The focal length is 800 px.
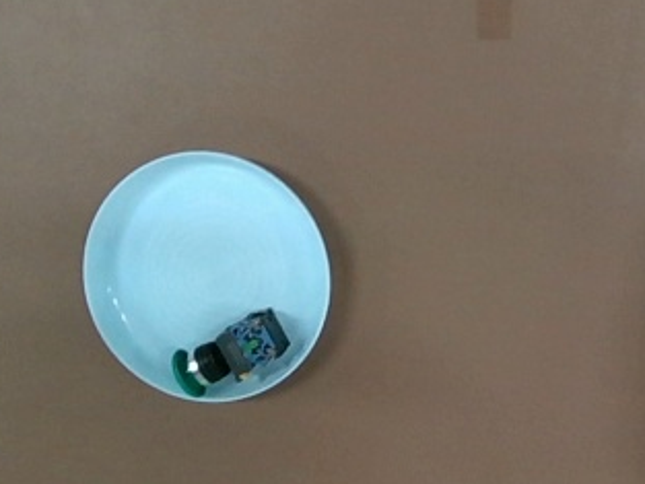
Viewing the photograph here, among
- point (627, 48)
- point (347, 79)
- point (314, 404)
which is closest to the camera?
point (627, 48)

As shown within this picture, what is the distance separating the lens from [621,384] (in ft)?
1.807

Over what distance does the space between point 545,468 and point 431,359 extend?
0.117 meters

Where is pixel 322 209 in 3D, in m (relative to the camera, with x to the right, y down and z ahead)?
(0.002, -0.024, 0.586)

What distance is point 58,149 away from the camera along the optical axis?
0.626m

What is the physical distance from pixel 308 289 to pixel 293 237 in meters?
0.039

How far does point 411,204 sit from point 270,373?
0.531 feet

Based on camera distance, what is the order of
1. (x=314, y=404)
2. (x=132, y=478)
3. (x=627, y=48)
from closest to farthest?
(x=627, y=48) → (x=314, y=404) → (x=132, y=478)

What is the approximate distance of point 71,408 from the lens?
65.2 centimetres

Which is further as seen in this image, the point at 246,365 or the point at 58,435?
the point at 58,435

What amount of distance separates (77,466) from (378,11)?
0.421 m

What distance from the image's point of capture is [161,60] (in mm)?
599

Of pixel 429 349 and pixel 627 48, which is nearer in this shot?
pixel 627 48

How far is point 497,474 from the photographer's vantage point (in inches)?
22.85

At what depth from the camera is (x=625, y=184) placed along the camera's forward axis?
53.3 centimetres

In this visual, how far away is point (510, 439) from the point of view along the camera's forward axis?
0.575 metres

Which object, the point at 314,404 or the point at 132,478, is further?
the point at 132,478

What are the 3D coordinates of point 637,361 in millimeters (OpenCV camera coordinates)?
(225, 86, 546)

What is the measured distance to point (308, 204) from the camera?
0.588 metres

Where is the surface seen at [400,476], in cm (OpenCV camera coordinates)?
(6.0, 17.7, 59.8)

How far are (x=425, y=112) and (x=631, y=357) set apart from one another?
22.9 cm

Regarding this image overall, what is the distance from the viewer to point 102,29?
1.990ft

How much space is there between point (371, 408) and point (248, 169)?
0.198 metres
